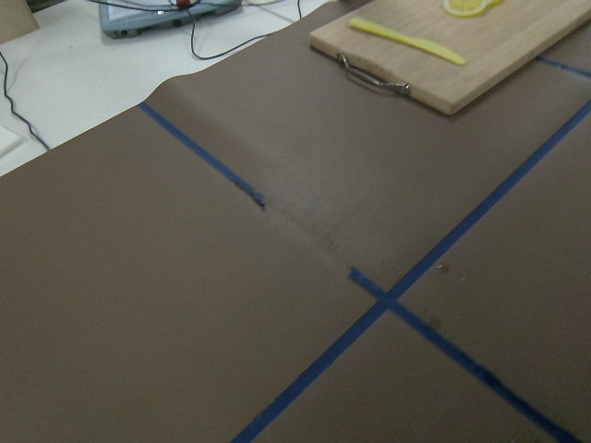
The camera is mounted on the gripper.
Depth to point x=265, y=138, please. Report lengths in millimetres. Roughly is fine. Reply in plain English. I'd estimate 527 mm.
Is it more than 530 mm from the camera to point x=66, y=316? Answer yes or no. no
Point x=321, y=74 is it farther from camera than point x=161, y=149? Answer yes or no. yes
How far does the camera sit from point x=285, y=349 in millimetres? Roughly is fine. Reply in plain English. Looks like 334 mm.
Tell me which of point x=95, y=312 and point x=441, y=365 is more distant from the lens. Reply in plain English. I'd go with point x=95, y=312.
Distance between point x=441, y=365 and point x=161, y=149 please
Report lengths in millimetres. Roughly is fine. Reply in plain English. Straight line: 393 mm.
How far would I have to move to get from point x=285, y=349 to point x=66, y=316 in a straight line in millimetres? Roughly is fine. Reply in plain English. Close to 192 mm.
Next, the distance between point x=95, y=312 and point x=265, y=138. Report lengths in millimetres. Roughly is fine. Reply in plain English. Best guess: 275 mm.
